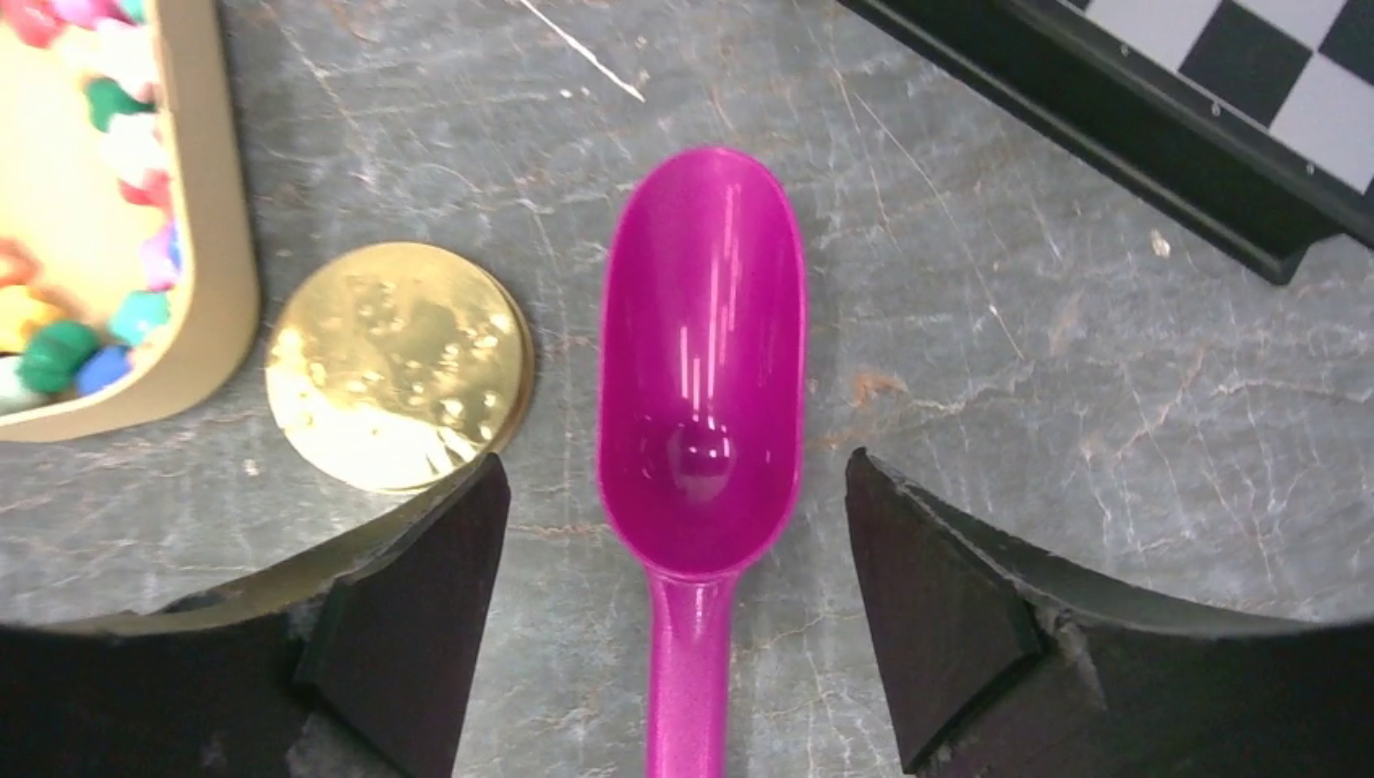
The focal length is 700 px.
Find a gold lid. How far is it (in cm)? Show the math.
Location: (402, 347)
Endpoints: (279, 424), (516, 305)
Apparent size = sqrt((516 - 279)^2 + (424 - 305)^2) = 265 px
Actual size ≈ 8.4 cm
Distance = focal length * actual size / apparent size = 700 * 8.4 / 265 = 22.2 cm
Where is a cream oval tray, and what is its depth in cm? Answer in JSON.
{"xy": [83, 230], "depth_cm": 23.4}
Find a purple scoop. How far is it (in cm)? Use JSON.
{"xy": [704, 307], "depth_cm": 21.1}
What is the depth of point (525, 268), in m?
0.245
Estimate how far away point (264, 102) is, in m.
0.250
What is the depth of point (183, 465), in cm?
22.9
